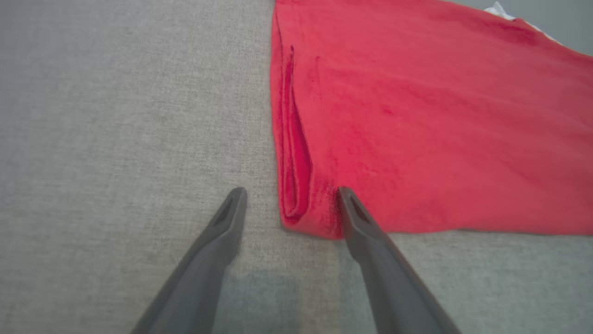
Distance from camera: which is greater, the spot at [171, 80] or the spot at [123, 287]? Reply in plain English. The spot at [171, 80], by depth.
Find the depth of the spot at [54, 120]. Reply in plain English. Roughly 96 millimeters.
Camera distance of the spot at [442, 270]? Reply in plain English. Depth: 102 millimeters.
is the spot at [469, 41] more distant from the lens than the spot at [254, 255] yep
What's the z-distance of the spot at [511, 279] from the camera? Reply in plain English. It's roughly 110 millimeters from the lens.
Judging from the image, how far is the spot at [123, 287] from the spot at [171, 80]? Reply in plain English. I get 96 millimeters.
